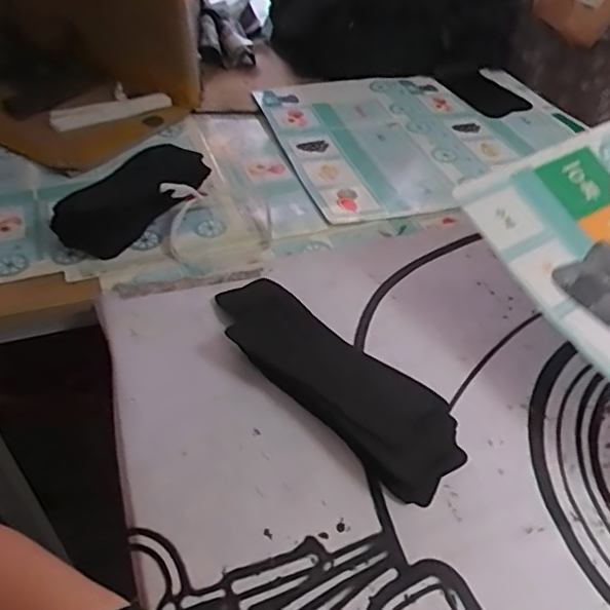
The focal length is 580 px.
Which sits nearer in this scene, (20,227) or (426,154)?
(20,227)

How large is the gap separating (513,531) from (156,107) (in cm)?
83.5

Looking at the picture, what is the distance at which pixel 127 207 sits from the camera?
66.1cm

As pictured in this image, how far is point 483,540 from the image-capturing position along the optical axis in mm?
454

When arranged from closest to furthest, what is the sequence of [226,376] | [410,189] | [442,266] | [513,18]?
[226,376] → [442,266] → [410,189] → [513,18]

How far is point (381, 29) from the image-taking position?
968 mm

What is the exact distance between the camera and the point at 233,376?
560 mm

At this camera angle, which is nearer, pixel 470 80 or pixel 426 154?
pixel 426 154

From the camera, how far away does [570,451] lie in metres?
0.513

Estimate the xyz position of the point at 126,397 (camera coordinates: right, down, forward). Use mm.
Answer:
(-164, 86, 538)

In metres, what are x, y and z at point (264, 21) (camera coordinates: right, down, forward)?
(-0.082, -0.574, 1.182)

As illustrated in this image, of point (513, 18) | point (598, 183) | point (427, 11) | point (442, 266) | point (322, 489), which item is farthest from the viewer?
point (513, 18)

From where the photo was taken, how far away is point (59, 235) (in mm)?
702

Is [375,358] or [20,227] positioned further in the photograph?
[20,227]

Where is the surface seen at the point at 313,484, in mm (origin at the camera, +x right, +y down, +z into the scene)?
(7, 148, 483)

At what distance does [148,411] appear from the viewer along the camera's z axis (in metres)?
0.529

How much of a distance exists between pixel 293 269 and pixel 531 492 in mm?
346

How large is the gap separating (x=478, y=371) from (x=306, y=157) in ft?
1.440

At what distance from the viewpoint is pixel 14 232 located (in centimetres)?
73.6

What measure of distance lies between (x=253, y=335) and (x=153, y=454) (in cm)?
14.8

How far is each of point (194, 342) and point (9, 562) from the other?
0.836 feet

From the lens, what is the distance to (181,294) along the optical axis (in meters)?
0.652

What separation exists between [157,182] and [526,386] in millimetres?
465
